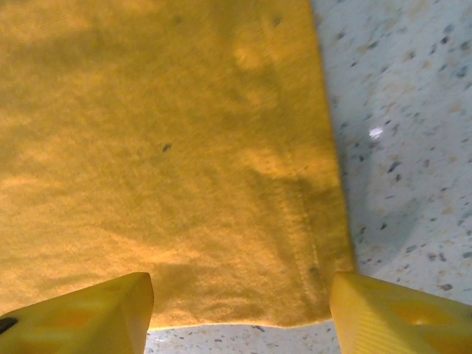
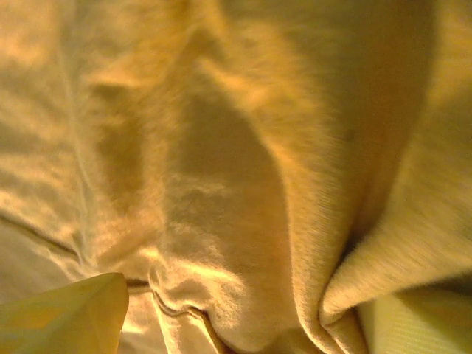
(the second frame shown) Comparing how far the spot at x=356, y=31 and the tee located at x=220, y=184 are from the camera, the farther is the tee located at x=220, y=184.
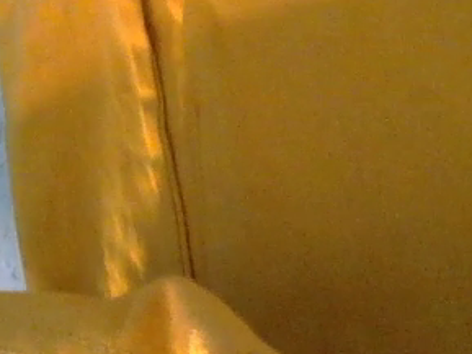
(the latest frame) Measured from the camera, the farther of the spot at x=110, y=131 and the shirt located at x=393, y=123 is the spot at x=110, y=131.
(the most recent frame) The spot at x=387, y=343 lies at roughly 188 millimeters from the camera.
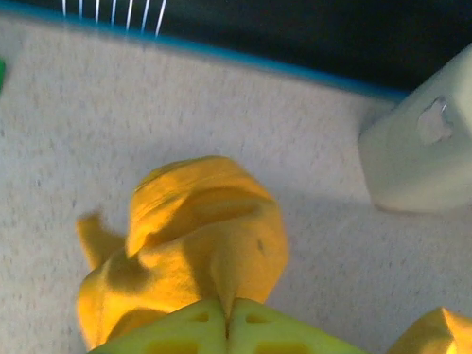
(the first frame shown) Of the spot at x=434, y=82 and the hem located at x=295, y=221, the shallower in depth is the spot at x=434, y=82.
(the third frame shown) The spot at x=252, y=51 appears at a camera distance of 208 millimeters.
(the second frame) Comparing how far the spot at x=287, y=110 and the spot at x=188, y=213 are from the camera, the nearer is the spot at x=287, y=110.
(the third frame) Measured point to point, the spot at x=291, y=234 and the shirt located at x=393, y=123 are 47 millimeters apart.
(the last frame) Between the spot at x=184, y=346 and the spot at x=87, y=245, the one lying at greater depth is the spot at x=87, y=245.
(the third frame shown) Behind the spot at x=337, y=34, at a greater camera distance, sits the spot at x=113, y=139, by 48 millimeters.
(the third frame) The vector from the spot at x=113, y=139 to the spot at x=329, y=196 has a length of 88 millimeters.
